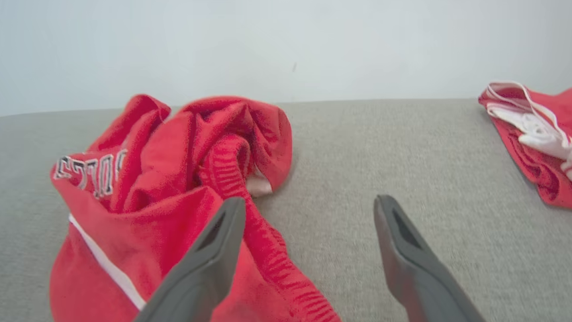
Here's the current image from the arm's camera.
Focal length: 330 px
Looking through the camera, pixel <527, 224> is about 7.4 inches away.
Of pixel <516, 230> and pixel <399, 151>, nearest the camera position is pixel <516, 230>.
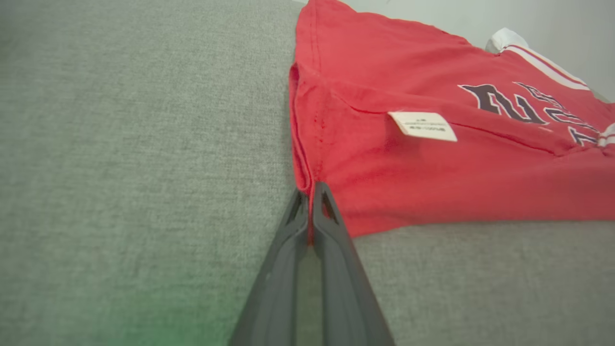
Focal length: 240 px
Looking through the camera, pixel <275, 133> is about 4.8 inches away.
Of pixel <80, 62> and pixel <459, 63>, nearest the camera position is pixel <80, 62>.
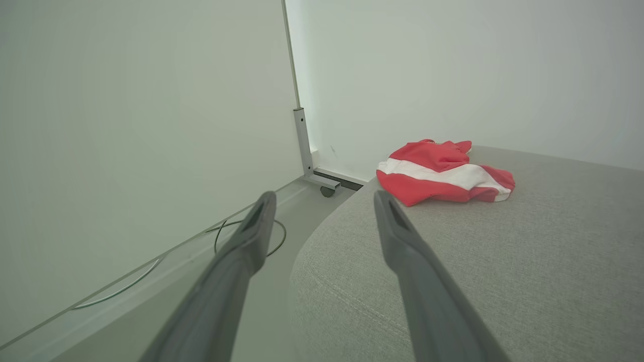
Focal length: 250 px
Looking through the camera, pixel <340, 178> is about 43.4 inches away.
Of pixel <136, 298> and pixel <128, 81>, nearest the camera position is pixel <128, 81>.
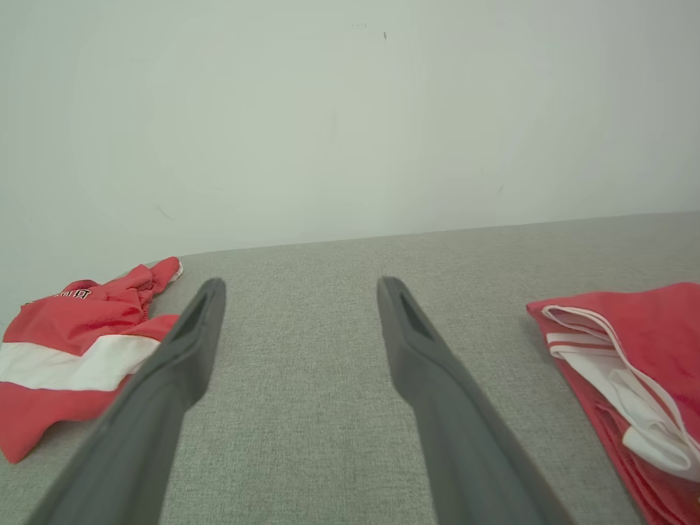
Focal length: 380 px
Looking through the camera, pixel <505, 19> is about 22.3 inches away.
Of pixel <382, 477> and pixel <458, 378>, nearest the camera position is pixel <458, 378>.
